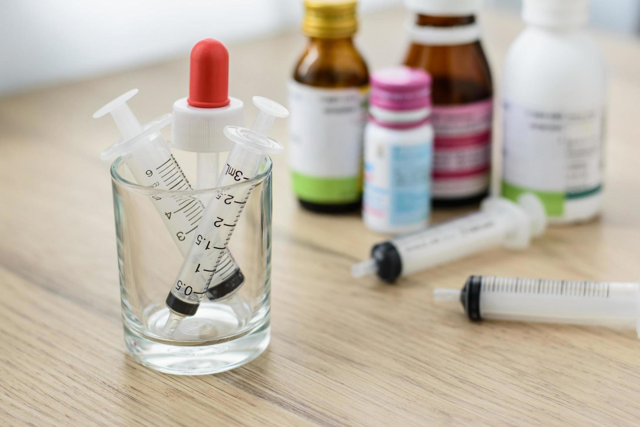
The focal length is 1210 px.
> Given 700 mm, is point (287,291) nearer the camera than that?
Yep
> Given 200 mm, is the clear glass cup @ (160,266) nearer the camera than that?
Nope
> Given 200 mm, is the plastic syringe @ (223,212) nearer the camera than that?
Nope
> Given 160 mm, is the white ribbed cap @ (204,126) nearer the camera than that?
Nope
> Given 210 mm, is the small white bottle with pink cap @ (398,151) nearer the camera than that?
Nope
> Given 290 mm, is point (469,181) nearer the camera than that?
Nope
